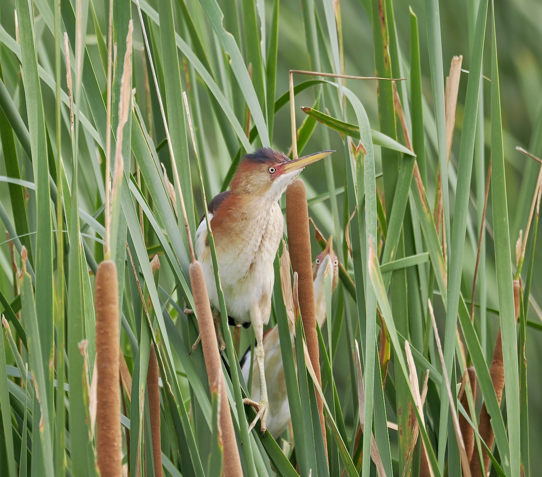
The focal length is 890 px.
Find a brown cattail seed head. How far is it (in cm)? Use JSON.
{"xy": [306, 274], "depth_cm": 69.9}
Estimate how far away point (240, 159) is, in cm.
83.8
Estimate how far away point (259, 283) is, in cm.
83.6
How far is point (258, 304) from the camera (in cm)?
83.5
